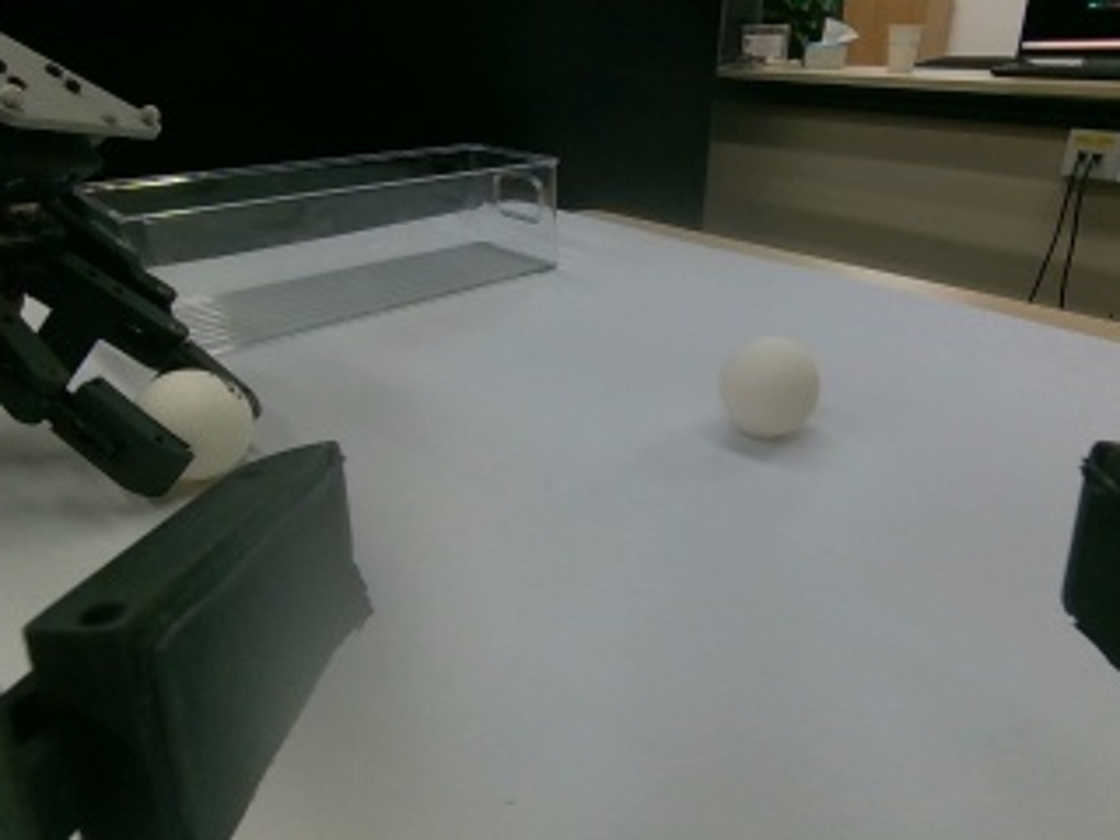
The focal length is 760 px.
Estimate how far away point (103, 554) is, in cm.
23.8
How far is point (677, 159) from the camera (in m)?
1.259
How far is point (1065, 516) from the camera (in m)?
0.260
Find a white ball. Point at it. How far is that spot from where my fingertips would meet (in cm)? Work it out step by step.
Where the fingertips would meet: pixel (699, 463), depth ≈ 11.2 cm
White ball: pixel (771, 376), depth ≈ 28.8 cm
Forward = object depth - fingertip depth = 28.8 - 11.2 = 17.6 cm
Right of the fingertips ≈ 4.1 cm
Down from the fingertips ≈ -2.3 cm
Total distance = √(forward² + right² + down²) = √(17.6² + 4.1² + (-2.3)²) = 18.2 cm
